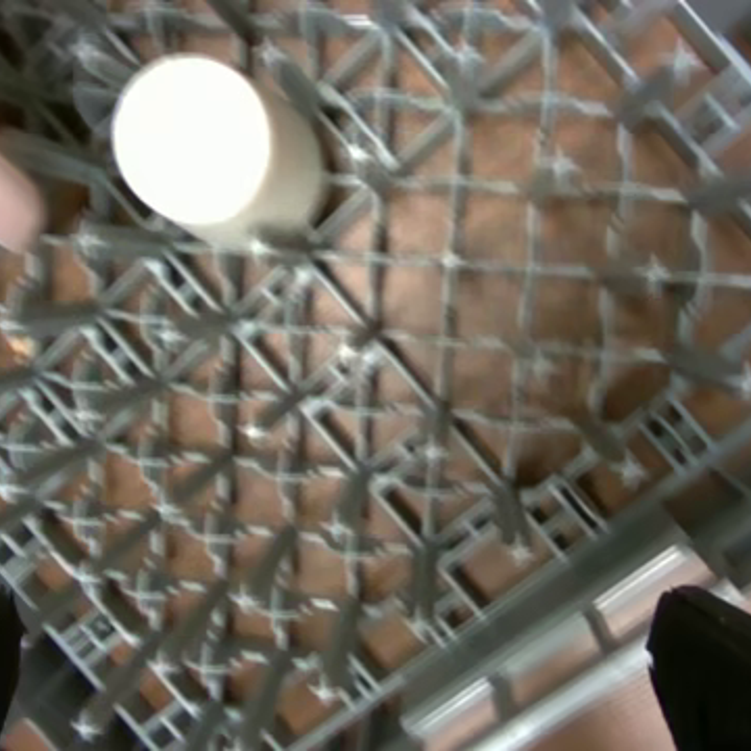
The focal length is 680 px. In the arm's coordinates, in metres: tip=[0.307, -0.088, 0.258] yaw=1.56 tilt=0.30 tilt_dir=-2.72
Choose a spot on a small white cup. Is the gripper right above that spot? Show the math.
Small white cup: pixel (217, 153)
Spot straight below the gripper: (402, 364)
Error right in the image ~ -0.063 m
Error up in the image ~ 0.089 m
Image right, in the arm's axes = (cos(yaw), sin(yaw)) = (cos(1.56), sin(1.56)) = (0.011, 1.000)
Image up, in the arm's axes = (-sin(yaw), cos(yaw)) = (-1.000, 0.011)
Move = error right * image right + error up * image up = -0.063 * (0.011, 1.000) + 0.089 * (-1.000, 0.011) = (-0.090, -0.062) m
Target = tip + move = (0.307, -0.088) + (-0.090, -0.062) = (0.217, -0.150) m
Distance to move = sqrt((-0.090)**2 + (-0.062)**2) = 0.109 m
Lined up (within 0.02 m)? 0.109 >= 0.02, so no
